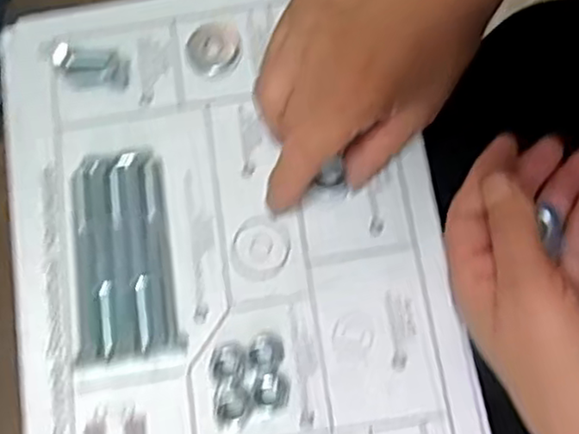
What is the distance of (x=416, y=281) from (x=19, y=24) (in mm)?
277

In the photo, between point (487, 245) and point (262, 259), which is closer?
point (487, 245)

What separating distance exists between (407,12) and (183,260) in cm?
17.0

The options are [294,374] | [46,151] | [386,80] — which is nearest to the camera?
[386,80]

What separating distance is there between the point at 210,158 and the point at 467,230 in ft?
0.496

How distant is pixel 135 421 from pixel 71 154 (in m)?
0.152

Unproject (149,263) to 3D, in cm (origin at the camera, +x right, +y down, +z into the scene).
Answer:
(-7.3, 2.4, 36.1)

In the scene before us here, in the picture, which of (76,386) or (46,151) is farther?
(46,151)

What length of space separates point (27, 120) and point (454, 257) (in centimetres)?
25.4

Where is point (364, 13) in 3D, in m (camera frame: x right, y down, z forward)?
(0.033, -0.089, 0.300)

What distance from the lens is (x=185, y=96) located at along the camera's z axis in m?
0.396

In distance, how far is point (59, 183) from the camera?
388 millimetres

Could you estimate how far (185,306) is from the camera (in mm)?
360

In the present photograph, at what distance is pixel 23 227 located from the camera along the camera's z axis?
39.0 centimetres

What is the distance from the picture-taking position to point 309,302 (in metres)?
0.356

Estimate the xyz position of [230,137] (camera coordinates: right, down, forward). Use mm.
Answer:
(-33, -45, 386)

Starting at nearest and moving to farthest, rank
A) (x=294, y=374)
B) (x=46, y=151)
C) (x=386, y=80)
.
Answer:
(x=386, y=80) < (x=294, y=374) < (x=46, y=151)

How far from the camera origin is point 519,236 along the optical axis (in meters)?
0.275

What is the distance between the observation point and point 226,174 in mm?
381

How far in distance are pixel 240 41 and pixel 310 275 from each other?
0.144 metres

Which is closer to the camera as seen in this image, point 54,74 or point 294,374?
point 294,374

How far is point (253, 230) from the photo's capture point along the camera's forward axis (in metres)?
0.370

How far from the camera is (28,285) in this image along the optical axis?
1.240 ft
